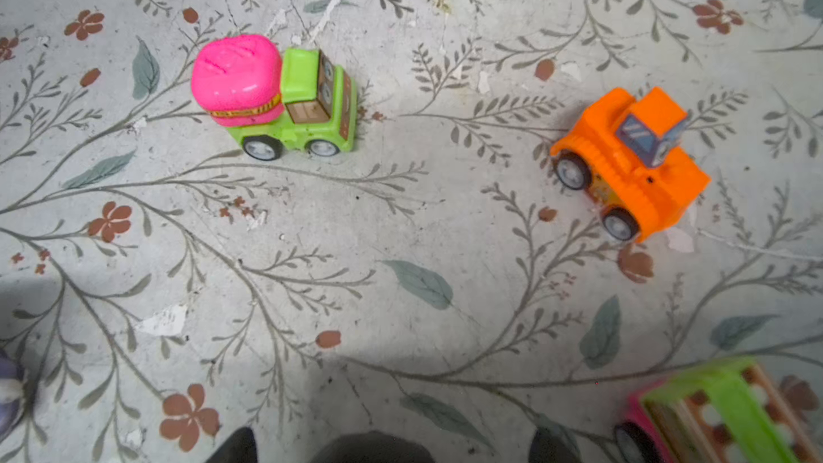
Based on this photo, what's the distance between the pink-and-green car near (283,99) and the orange car near (618,156)?

approximately 10.8 centimetres

